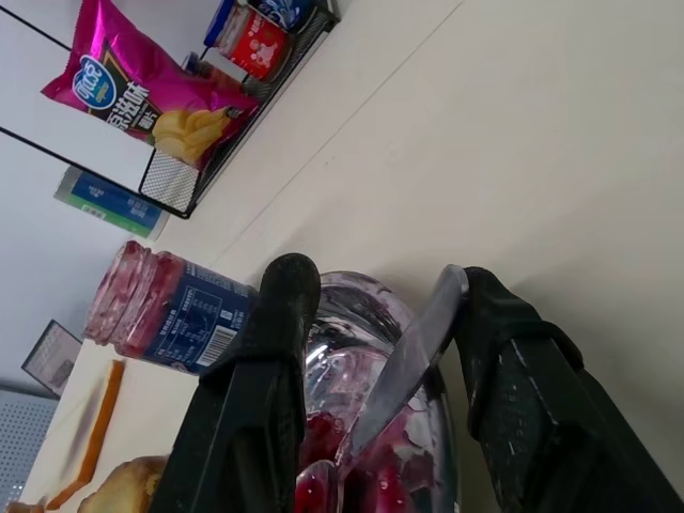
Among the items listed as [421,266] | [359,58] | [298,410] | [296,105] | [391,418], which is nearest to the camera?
[298,410]

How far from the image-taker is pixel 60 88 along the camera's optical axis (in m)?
0.44

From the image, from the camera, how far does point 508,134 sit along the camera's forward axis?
15.0 cm

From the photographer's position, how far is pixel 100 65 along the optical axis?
40.4cm

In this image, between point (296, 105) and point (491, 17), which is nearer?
point (491, 17)

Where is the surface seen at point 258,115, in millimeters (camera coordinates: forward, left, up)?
(426, 80, 145)

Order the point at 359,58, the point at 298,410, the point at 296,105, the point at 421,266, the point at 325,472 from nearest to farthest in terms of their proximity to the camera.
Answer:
the point at 298,410 < the point at 325,472 < the point at 421,266 < the point at 359,58 < the point at 296,105

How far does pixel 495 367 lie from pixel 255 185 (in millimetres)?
312

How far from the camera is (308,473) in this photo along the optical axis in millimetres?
136

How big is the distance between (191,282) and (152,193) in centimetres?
33.1

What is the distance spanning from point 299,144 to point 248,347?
0.27m

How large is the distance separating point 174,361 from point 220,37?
340mm

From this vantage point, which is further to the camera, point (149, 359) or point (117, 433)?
point (117, 433)

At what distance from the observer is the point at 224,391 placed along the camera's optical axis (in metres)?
0.07

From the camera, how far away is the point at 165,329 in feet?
0.68

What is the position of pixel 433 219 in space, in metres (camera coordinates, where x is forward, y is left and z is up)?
(0.162, -0.037, 0.015)

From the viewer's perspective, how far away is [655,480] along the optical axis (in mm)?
52

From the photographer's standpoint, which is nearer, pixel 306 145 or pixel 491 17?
pixel 491 17

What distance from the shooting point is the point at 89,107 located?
1.424 ft

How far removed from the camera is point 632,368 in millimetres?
91

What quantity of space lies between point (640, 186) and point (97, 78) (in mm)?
465

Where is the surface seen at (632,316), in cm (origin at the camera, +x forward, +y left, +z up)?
(9.5, -6.7, -1.3)

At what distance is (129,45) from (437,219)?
1.270ft
